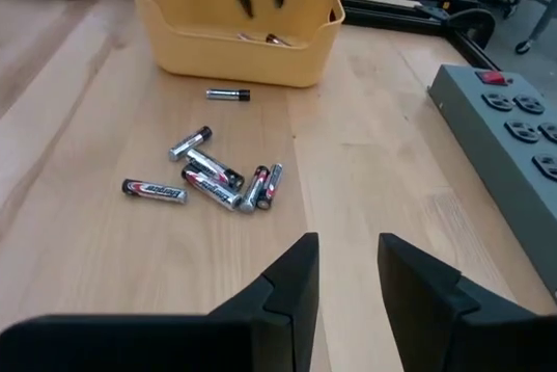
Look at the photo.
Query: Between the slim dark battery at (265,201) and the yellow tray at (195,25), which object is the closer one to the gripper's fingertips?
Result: The slim dark battery
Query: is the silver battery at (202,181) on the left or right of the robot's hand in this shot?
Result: Left
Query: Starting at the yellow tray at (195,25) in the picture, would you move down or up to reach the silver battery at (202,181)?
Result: Down
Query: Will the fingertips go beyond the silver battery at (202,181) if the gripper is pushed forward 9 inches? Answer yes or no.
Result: Yes
